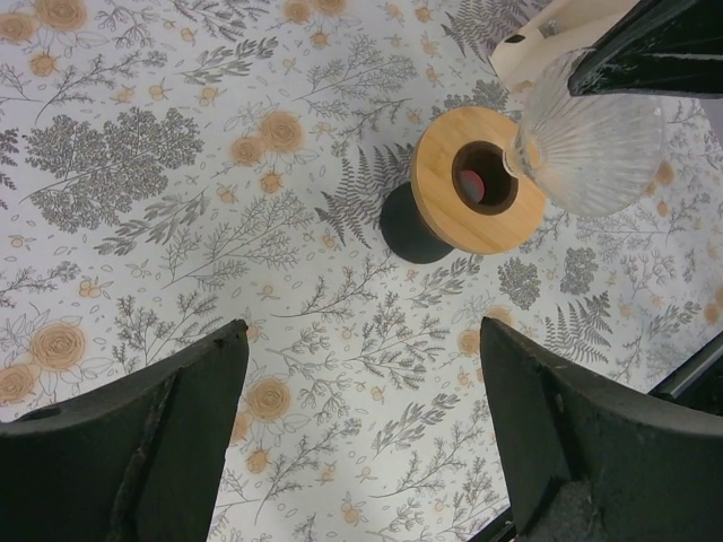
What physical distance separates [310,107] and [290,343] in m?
0.246

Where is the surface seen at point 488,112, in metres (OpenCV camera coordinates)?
(0.098, -0.130, 0.359)

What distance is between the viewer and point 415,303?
474 millimetres

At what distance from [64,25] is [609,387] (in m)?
0.515

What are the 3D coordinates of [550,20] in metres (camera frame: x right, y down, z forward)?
(0.237, -0.327, 0.569)

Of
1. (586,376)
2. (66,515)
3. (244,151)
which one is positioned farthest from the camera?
(244,151)

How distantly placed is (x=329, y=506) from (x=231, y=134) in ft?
1.221

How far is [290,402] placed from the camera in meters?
0.420

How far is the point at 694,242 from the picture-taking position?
624 millimetres

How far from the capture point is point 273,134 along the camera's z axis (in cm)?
44.9

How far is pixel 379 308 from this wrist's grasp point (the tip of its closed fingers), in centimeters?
31.2

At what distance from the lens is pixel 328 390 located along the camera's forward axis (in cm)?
43.3

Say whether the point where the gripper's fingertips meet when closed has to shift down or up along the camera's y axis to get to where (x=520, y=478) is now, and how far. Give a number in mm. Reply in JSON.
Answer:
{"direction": "down", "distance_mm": 32}

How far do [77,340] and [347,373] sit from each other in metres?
0.240

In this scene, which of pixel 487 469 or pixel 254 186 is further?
pixel 487 469

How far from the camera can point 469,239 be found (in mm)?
338

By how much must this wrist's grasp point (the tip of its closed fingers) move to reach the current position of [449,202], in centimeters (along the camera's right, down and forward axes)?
(6.3, -7.2, 18.7)

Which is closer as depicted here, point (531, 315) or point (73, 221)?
point (73, 221)

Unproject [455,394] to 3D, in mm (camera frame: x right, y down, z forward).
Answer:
(94, 131, 475)

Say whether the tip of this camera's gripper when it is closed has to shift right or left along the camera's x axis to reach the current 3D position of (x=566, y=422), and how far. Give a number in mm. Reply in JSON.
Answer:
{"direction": "right", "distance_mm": 40}

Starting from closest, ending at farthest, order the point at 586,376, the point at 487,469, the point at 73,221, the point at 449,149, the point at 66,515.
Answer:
the point at 66,515 → the point at 586,376 → the point at 449,149 → the point at 73,221 → the point at 487,469

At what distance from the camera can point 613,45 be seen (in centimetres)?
23.8

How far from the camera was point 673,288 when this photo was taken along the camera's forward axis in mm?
599

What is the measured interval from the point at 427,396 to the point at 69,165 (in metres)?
0.404

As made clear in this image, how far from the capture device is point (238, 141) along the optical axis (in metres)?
0.437

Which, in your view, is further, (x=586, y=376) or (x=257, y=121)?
(x=257, y=121)

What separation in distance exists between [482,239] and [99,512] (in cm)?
31.0
